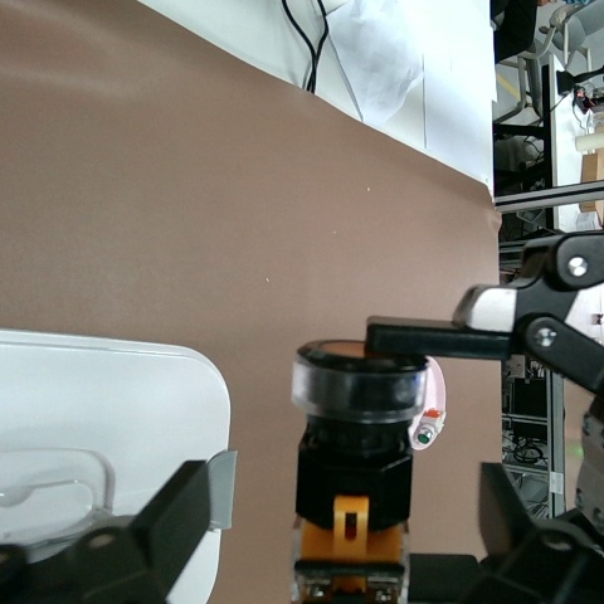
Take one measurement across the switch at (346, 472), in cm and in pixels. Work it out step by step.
True size: about 2.9 cm
Edge pixels: (296, 472), (411, 473)
Size in pixels = sqrt((411 - 296)^2 + (473 - 472)^2) = 115 px
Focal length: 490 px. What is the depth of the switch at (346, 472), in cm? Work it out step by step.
Depth = focal length * true size / size in pixels = 490 * 2.9 / 115 = 12.4 cm
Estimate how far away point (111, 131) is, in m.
0.49
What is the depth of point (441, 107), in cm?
110.2
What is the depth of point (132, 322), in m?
0.50
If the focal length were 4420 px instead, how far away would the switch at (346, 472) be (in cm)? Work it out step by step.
Depth = focal length * true size / size in pixels = 4420 * 2.9 / 115 = 111.5 cm
